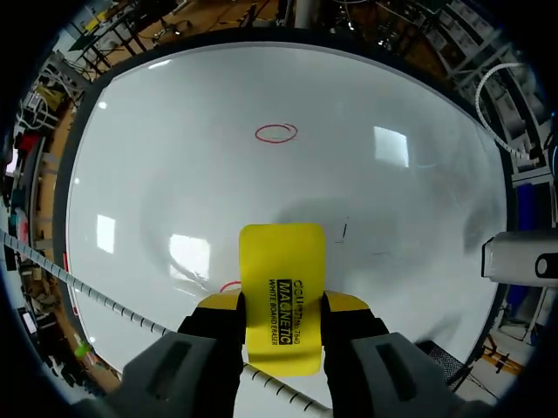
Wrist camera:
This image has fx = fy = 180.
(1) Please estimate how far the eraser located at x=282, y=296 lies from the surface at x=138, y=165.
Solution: Straight-line distance, the eraser located at x=282, y=296 to the surface at x=138, y=165: 205 millimeters.
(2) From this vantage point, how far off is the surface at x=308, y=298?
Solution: The surface at x=308, y=298 lies at roughly 92 millimeters from the camera.
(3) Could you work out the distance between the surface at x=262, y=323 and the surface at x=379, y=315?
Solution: The surface at x=262, y=323 and the surface at x=379, y=315 are 138 millimeters apart.
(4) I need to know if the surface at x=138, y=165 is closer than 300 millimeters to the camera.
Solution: yes
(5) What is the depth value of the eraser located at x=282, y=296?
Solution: The depth of the eraser located at x=282, y=296 is 92 millimeters.
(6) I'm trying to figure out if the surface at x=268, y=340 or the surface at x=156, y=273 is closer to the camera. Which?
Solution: Between the surface at x=268, y=340 and the surface at x=156, y=273, the one more in the foreground is the surface at x=268, y=340.
